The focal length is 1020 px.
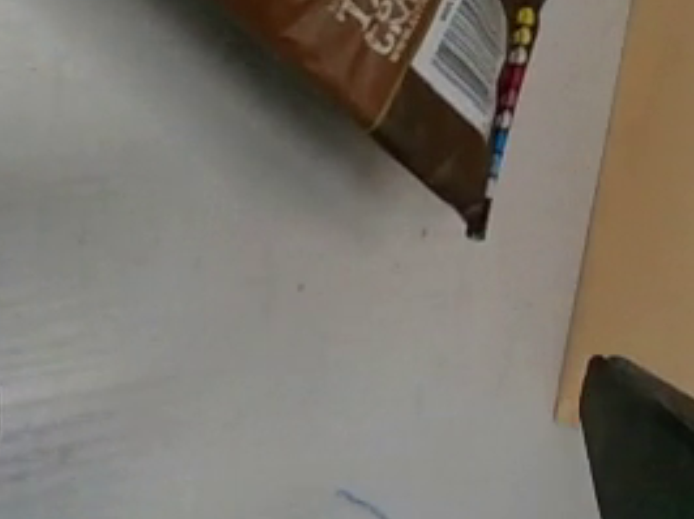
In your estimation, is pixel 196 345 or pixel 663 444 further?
pixel 196 345

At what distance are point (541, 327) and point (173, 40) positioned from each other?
158 mm

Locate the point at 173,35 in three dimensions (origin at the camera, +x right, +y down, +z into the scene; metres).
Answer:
(-0.040, -0.052, 0.232)

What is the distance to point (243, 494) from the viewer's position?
10.08 inches

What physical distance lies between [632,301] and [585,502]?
2.99 inches

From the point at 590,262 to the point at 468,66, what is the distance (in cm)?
12.6

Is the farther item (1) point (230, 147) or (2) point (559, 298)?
(2) point (559, 298)

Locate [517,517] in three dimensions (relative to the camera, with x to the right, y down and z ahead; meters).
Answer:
(0.055, 0.082, 0.329)

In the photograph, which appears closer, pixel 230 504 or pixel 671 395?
pixel 671 395

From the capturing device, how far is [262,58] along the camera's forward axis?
0.814ft

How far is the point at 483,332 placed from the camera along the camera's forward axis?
310 millimetres

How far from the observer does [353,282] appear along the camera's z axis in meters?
0.27

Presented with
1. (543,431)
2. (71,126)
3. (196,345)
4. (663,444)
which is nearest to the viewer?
(663,444)

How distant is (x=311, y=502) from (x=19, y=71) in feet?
0.44

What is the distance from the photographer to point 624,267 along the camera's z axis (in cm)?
33.0

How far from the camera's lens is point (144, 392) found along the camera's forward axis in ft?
0.77

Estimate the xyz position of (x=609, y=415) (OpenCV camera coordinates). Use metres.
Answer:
(0.035, 0.021, 0.137)

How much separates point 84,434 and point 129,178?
5.7 cm

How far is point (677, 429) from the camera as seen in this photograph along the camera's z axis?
0.11 meters

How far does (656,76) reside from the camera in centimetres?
33.5

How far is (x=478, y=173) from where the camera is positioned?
0.24 m

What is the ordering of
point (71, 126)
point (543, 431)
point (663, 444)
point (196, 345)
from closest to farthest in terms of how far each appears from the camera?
point (663, 444) < point (71, 126) < point (196, 345) < point (543, 431)

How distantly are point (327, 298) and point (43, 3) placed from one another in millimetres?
104
